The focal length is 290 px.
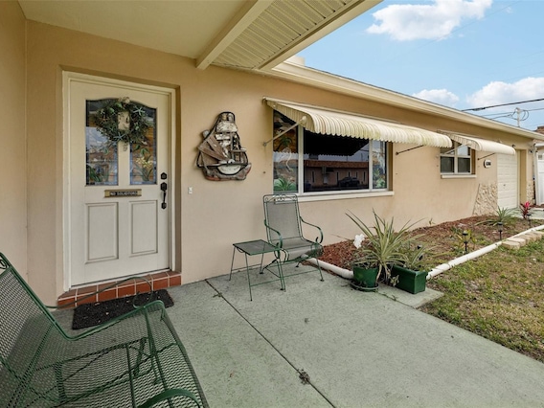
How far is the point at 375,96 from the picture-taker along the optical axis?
5.96m

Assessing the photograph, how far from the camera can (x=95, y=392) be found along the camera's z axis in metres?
1.46

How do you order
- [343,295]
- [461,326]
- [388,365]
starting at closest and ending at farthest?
[388,365] → [461,326] → [343,295]

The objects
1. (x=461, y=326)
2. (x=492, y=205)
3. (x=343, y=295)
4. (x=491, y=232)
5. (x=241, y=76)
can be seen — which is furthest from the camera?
(x=492, y=205)

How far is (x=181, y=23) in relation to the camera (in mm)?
3264

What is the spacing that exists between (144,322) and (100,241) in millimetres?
1758

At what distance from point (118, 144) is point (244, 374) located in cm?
321

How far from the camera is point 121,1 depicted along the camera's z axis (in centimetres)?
291

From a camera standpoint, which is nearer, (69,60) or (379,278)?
(69,60)

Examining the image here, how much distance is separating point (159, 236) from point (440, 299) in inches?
151

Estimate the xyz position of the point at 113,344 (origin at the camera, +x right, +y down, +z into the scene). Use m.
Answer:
(-1.25, 1.11, 2.30)

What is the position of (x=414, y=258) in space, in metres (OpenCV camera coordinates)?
(1.96, 0.75, 3.89)

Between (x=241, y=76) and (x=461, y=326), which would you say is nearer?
(x=461, y=326)

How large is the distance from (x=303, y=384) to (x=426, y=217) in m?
6.79

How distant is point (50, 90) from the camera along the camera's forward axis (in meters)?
3.28

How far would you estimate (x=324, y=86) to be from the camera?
17.1ft

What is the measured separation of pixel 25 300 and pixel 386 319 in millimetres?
3083

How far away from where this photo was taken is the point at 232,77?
4402 millimetres

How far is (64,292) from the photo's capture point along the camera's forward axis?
3499 millimetres

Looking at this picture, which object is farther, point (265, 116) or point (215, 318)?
point (265, 116)

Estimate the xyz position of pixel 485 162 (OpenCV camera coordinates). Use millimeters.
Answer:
(7158, -1397, 9412)

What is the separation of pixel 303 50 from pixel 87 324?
4.03 meters

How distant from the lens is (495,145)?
782 centimetres
